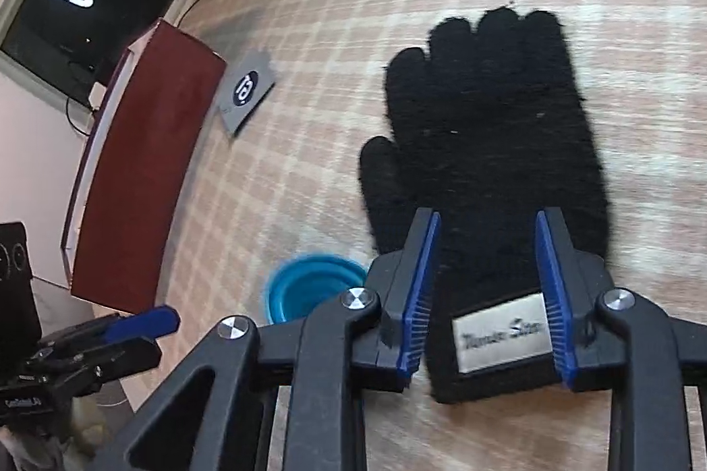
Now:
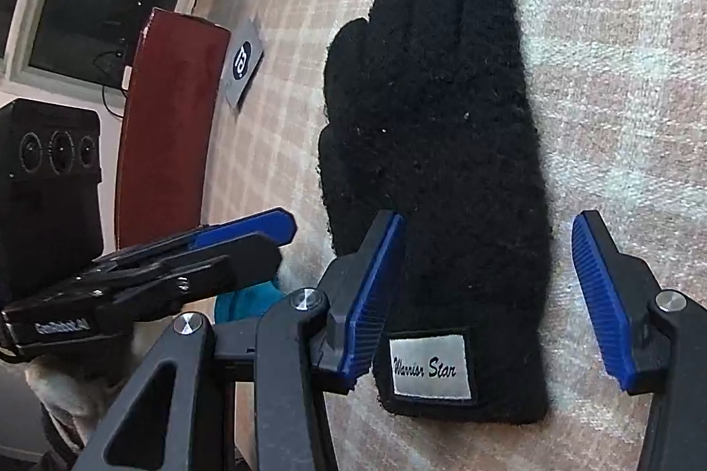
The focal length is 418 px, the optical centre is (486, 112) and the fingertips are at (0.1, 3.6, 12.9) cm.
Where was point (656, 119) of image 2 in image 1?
[682, 119]
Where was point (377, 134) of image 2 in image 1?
[445, 136]
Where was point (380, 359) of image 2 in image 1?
[432, 349]
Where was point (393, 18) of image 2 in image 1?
[461, 45]
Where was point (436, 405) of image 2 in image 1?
[517, 367]
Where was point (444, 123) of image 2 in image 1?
[517, 124]
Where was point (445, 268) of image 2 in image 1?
[524, 237]
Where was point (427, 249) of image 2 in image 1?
[503, 225]
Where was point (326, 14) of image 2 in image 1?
[360, 49]
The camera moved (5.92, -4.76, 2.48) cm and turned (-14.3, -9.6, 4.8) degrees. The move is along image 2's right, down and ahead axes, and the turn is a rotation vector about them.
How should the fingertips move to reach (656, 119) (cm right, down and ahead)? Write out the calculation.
In image 1: (682, 119)
Lens distortion: large, but it has little effect on this depth
Without the rotation = (682, 119) rotated by (14.3, 9.6, -4.8) degrees = (780, -14)
Parallax in y = -14 - 119 = -133 px
Pixels from centre = -14 - 112 = -126 px
Depth = (focal length * move down - pixels from centre * move ahead) / parallax = (418 * (-4.76) - (-126) * 2.48) / (-133) = (-1989.68 - (-312.48)) / (-133) = -1677.2 / (-133) = 12.6 cm
Right of the camera ~ 5.4 cm
Down from the camera ~ 0.2 cm
Offset = (right, down, depth) - fingertips = (5.4, 0.2, 12.6) - (0.1, 3.6, 12.9) = (5.3, -3.4, -0.3) cm
Would closing now pinch that exact spot? no
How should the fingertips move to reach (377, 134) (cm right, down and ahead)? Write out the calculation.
In image 1: (445, 136)
Lens distortion: small
Without the rotation = (445, 136) rotated by (14.3, 9.6, -4.8) degrees = (513, 31)
Parallax in x = 513 - 377 = 136 px
Pixels from centre = 513 - 486 = 27 px
Depth = (focal length * move right - pixels from centre * move ahead) / parallax = (418 * 5.92 - 27 * 2.48) / 136 = (2474.56 - 66.96) / 136 = 2407.6 / 136 = 17.7 cm
Right of the camera = (x - centre x) * depth / focal length = (377 - 486) * 17.7 / 418 = -4.6 cm
Down from the camera = (y - centre y) * depth / focal length = (134 - 112) * 17.7 / 418 = 0.9 cm
Offset = (right, down, depth) - fingertips = (-4.6, 0.9, 17.7) - (0.1, 3.6, 12.9) = (-4.7, -2.7, 4.8) cm
Would closing now pinch that exact spot? no
